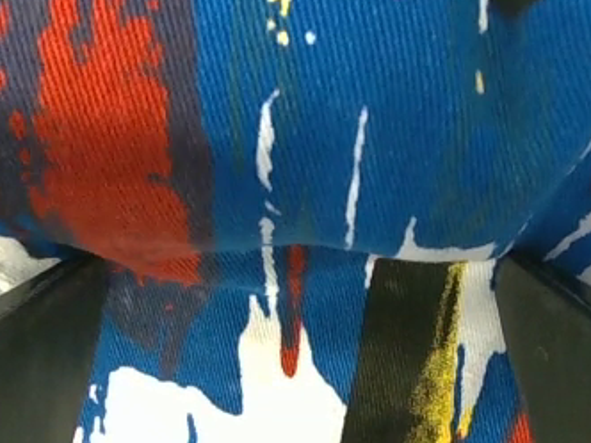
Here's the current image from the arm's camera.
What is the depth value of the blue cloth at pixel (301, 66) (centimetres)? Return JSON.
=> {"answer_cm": 8.8}
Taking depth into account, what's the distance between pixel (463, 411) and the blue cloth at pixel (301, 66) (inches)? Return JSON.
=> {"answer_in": 3.6}
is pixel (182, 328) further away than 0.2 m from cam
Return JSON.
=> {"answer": false}
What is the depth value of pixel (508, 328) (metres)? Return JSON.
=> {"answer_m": 0.140}
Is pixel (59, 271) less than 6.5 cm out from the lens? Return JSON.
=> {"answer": false}
